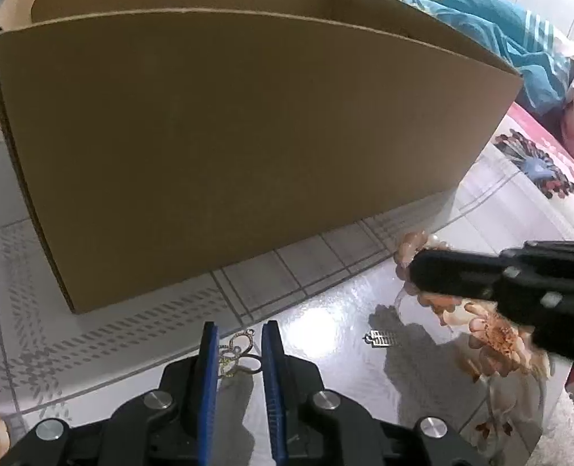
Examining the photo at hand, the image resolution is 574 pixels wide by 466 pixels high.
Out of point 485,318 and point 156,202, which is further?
point 485,318

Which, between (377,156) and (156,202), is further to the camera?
(377,156)

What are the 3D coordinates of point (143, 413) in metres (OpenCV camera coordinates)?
(-0.032, 0.042, 0.068)

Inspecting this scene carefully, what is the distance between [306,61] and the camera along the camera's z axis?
0.091 m

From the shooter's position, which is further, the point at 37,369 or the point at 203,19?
the point at 37,369

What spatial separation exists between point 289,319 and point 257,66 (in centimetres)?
10.7

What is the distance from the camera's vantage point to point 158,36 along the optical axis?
63 mm

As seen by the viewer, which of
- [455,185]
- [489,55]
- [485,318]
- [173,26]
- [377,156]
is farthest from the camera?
[455,185]

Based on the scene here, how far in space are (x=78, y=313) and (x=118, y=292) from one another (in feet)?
0.068

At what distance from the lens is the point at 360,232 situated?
203mm

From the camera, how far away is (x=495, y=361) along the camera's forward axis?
0.169 m

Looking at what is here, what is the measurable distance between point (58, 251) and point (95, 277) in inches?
0.88

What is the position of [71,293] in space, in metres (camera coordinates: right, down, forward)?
(-0.080, 0.022, 0.111)

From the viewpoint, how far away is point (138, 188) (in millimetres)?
94

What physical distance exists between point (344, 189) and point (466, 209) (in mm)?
153

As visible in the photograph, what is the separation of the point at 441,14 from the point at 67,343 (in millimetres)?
819

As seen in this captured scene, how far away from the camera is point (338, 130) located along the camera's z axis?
4.93 inches

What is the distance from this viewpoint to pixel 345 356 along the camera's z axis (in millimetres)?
148

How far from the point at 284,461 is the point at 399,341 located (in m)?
0.111

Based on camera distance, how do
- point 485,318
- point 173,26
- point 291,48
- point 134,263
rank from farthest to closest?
point 485,318
point 134,263
point 291,48
point 173,26

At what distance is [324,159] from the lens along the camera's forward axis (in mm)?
136

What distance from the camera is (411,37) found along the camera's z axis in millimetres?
265

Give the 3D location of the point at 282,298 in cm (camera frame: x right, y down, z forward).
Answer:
(-0.2, 3.0, 15.9)
